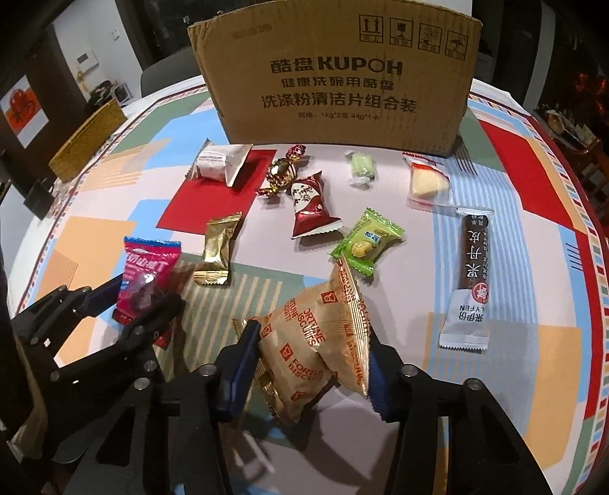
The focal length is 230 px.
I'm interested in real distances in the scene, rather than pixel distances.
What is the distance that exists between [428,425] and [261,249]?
0.14 meters

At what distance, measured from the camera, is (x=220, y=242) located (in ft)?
0.52

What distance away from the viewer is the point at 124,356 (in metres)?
0.08

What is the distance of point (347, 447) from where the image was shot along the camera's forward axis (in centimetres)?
9.8

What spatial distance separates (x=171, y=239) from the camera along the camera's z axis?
0.18 m

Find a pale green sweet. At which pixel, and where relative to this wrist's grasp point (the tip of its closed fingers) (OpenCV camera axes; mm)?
(363,169), offset (43, -110, 45)

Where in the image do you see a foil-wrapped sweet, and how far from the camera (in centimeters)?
(283,171), 17.4 centimeters

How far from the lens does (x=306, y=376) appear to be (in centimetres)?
9.2

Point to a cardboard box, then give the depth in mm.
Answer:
[335,79], 142 mm

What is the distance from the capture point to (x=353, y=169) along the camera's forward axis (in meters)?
0.18

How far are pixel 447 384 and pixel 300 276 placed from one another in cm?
10.5

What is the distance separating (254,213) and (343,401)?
14.5 cm

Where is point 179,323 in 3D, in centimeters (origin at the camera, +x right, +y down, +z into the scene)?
(-9.0, 4.3, 14.3)

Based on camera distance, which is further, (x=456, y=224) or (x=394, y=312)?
(x=456, y=224)

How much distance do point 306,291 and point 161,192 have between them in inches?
8.28

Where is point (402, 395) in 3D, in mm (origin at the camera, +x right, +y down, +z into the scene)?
(33, 46, 67)

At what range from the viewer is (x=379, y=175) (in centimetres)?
18.1

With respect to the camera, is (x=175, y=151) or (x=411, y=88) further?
(x=175, y=151)

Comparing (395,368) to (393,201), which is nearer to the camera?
(395,368)

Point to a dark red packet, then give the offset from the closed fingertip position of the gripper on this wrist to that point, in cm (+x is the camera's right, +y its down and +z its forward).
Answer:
[310, 205], offset (0.1, -7.3, 2.1)

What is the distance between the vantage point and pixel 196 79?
47.1cm

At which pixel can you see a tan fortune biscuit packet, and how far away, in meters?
[315,338], 0.090 meters

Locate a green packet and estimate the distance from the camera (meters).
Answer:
(365, 243), 0.137 meters
